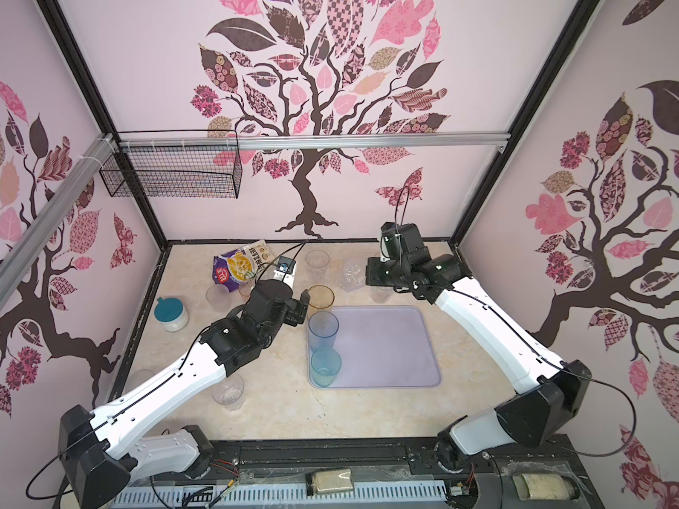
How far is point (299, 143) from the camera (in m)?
0.94
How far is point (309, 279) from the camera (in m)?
1.10
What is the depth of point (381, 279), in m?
0.70
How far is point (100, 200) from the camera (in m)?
0.85
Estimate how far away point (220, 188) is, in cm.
86.4
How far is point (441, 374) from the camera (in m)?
0.89
